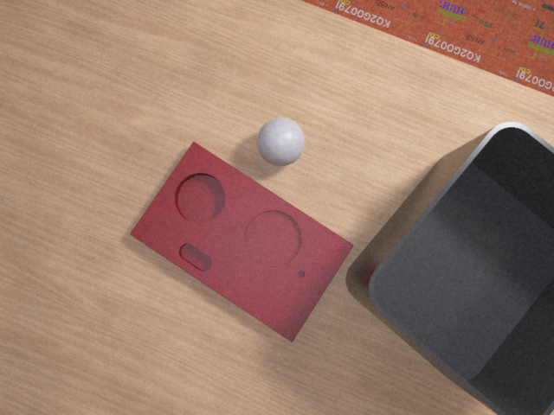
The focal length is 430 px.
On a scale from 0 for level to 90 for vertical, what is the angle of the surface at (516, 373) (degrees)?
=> 90
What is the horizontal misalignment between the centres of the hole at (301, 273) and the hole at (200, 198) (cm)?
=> 10.5
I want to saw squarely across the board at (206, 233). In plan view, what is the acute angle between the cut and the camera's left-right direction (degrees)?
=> 59
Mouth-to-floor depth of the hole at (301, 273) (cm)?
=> 0.5
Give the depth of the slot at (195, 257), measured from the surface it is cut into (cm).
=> 0.9
